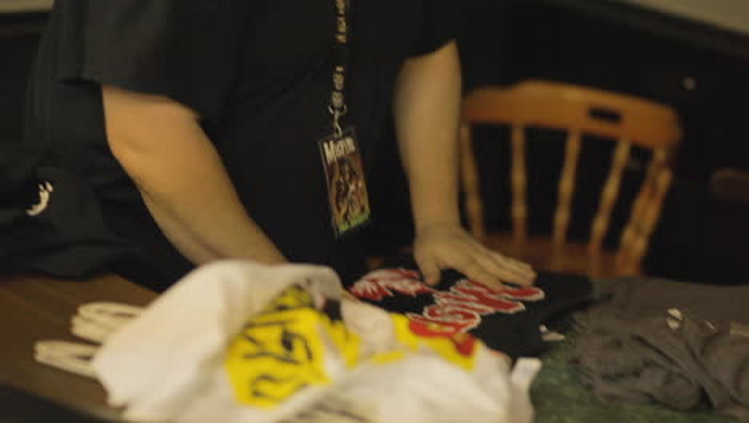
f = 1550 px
- What distance separates the id badge from the camera? Use feet.
- Roughly 7.1 feet
- Give me the range from the camera to the black folded garment at (477, 303). Use feet.
- Roughly 6.7 feet
- Distance from camera to the wooden chair at (576, 124) minus distance to the point at (320, 63): what is it? Use feet.
- Roughly 3.8 feet
- In terms of distance from the camera, does the point at (226, 71) exceed the point at (279, 284)? True or false?
- True
